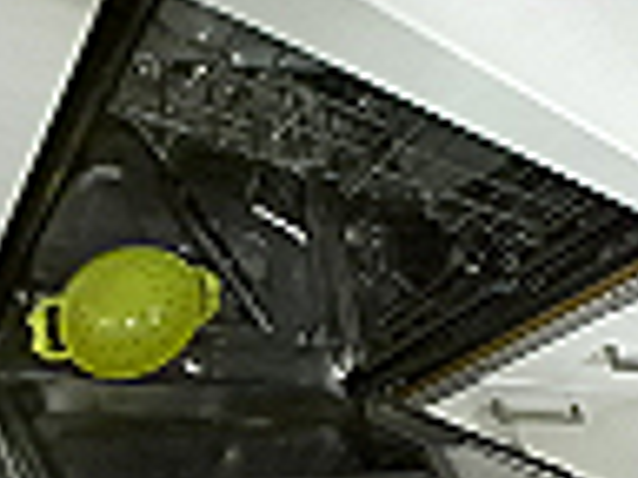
Operator: Give me the range from the camera to point (594, 355). (Unit: millimeters)
Robot: 859 mm
Operator: the camera and point (574, 149) more than 150 mm apart? Reply YES or NO.
Robot: YES
Operator: Which is closer to the camera if you compare point (422, 82) and point (289, 222)?
Robot: Point (422, 82)
Operator: Where along the depth axis is point (328, 229), counting from the camera, in millimeters?
Robot: 1201 mm
Operator: What depth does the camera see point (601, 142) at, in millimeters?
Robot: 362 mm
Operator: Give me the depth of point (395, 401). (Unit: millimeters)
Robot: 933 mm
Operator: Quick check: how far is point (574, 149) from point (289, 222), in millimeters?
Robot: 884 mm
